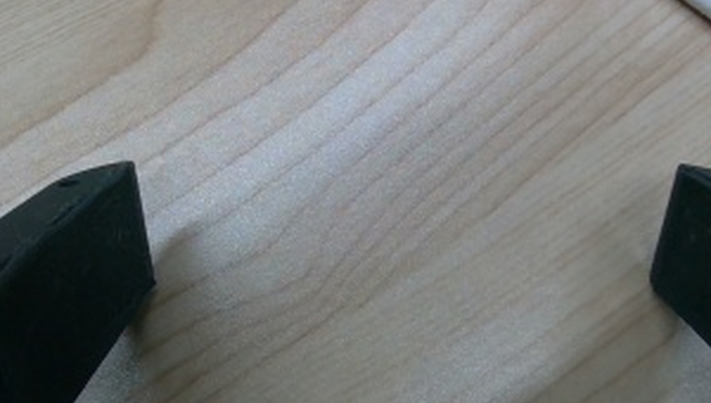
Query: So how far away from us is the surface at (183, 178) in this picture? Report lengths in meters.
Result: 0.102 meters
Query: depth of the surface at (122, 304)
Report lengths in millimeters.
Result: 78 millimeters
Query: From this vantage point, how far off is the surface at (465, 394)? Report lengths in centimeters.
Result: 8.7 centimeters
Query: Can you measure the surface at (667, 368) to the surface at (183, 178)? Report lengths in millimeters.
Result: 95 millimeters
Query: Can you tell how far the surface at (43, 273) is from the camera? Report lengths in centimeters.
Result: 6.2 centimeters
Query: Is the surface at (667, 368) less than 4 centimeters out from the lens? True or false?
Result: False
